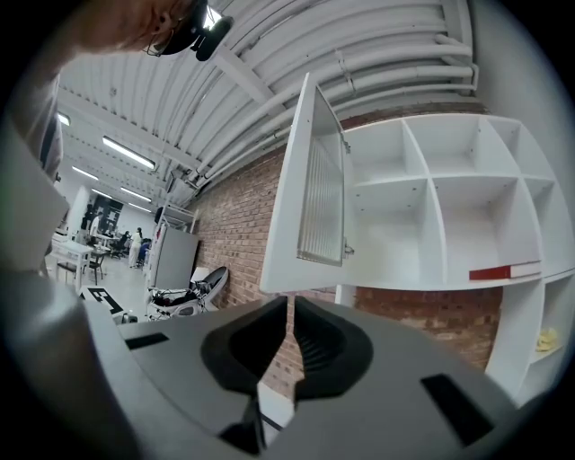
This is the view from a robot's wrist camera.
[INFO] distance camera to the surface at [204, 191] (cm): 264.8
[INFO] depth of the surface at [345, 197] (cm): 41.0
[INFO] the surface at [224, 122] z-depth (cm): 142.8
